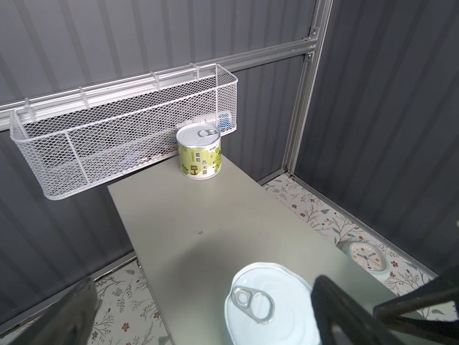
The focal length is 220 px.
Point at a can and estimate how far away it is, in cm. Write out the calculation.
Pixel: (198, 136)
Endpoints: (198, 123), (199, 179)
Apparent span = √((199 - 198)² + (179 - 123)²) = 56 px
Physical span ≈ 9.4 cm
Distance = focal length · physical span / apparent span = 220 · 9.4 / 56 = 36.9 cm
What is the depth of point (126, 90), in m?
0.44
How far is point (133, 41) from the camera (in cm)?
42.5
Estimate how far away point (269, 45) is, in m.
0.61
